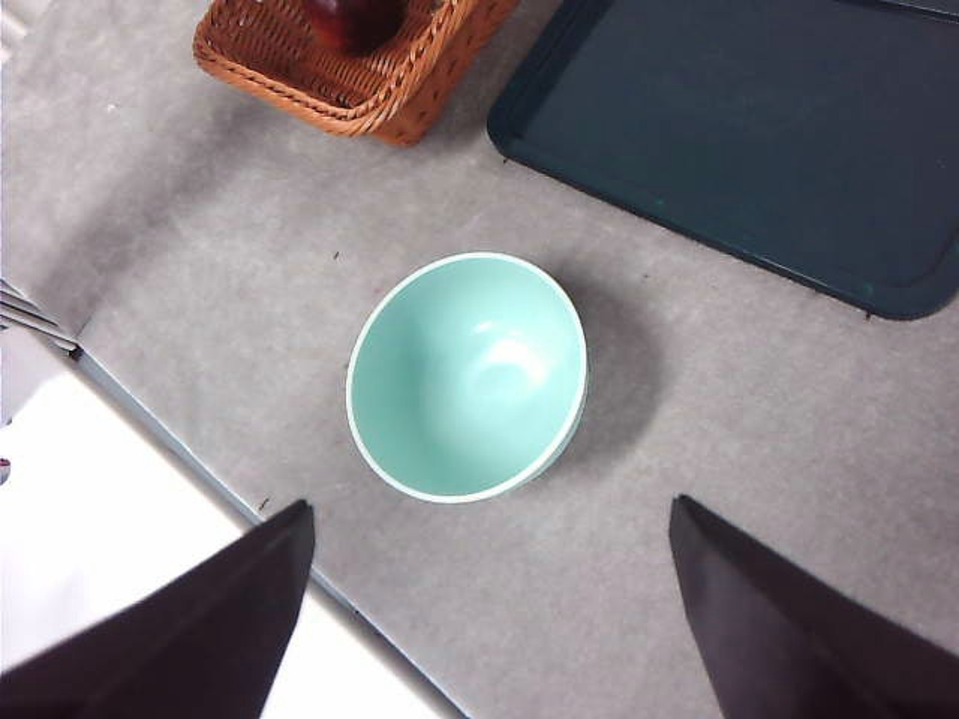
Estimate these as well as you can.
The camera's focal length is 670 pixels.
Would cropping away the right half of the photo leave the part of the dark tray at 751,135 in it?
no
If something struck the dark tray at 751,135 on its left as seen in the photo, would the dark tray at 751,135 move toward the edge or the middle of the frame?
the edge
